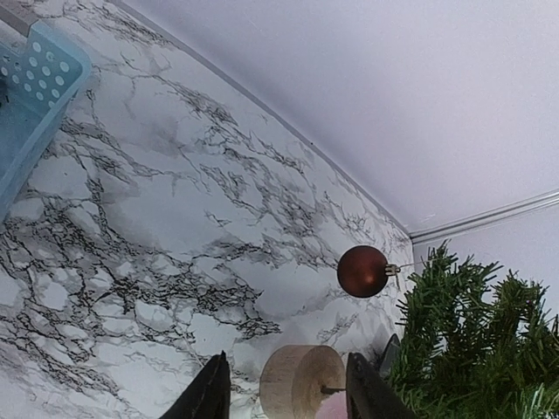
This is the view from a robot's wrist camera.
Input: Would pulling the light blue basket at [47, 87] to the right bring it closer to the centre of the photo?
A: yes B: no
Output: A
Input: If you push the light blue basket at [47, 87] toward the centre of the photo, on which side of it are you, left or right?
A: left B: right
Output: A
